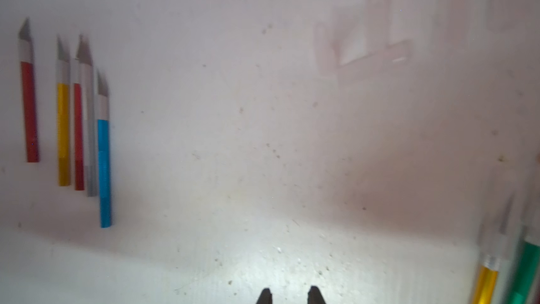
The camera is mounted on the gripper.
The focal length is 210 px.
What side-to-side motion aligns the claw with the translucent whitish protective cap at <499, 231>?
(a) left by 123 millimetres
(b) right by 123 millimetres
(b)
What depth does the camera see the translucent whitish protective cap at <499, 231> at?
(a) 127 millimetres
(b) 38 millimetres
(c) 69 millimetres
(a)
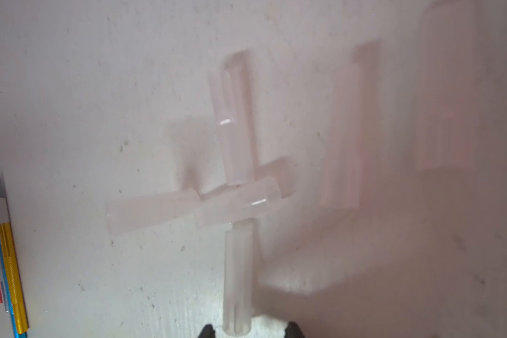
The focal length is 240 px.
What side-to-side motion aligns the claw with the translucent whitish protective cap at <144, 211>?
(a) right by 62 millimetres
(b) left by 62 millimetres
(b)
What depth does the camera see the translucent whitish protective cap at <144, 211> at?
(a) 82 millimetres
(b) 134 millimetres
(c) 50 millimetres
(b)
